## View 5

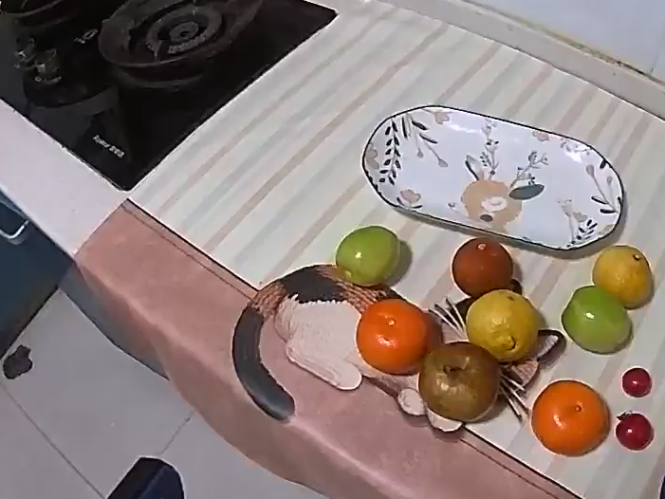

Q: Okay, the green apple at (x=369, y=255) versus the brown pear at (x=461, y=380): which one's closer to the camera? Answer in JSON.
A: {"result": "brown pear"}
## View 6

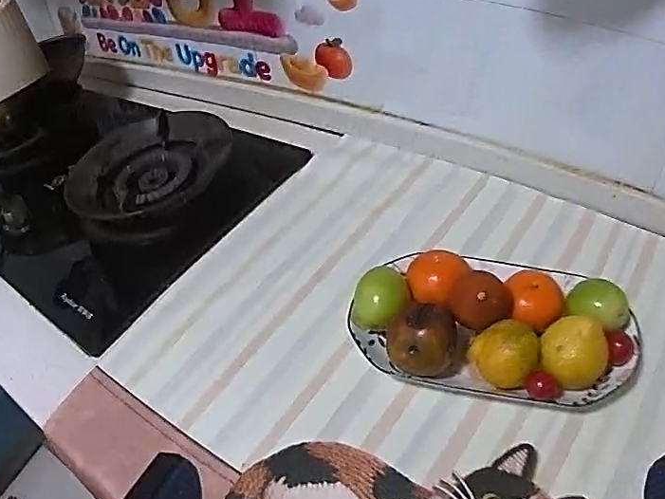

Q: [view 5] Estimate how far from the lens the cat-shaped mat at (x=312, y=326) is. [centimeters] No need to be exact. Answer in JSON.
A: {"result_cm": 53}
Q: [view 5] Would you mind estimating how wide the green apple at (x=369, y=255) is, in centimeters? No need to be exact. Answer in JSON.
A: {"result_cm": 6}
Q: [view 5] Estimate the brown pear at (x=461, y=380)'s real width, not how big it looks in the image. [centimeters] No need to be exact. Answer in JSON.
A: {"result_cm": 7}
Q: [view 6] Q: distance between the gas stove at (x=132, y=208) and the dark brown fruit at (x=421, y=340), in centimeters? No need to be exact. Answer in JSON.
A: {"result_cm": 45}
